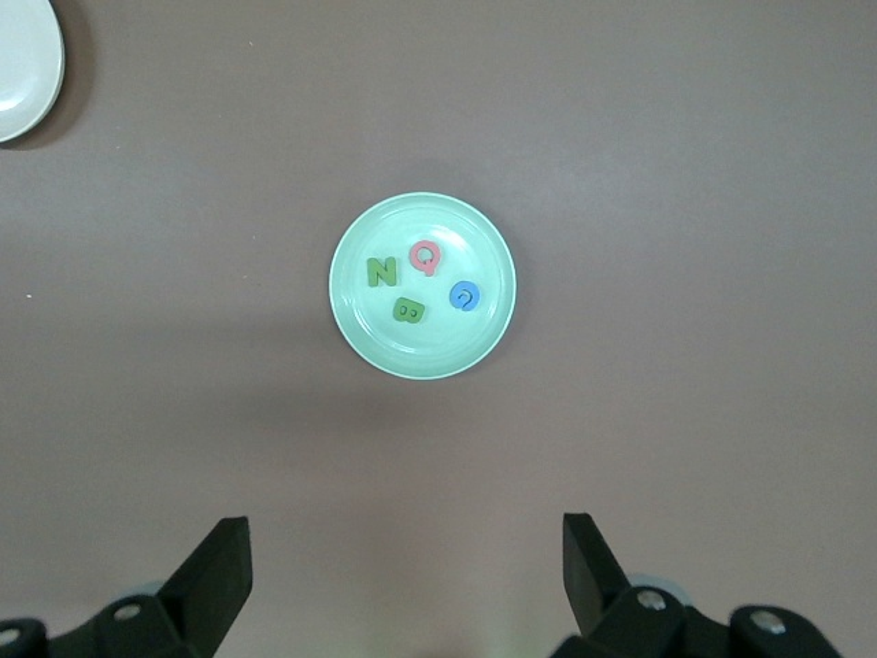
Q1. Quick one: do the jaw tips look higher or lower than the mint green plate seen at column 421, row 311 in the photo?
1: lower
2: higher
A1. 1: lower

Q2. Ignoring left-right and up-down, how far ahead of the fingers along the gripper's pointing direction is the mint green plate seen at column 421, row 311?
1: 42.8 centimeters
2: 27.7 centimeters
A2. 1: 42.8 centimeters

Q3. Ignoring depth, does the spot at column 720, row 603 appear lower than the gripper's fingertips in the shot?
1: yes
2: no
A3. 1: yes

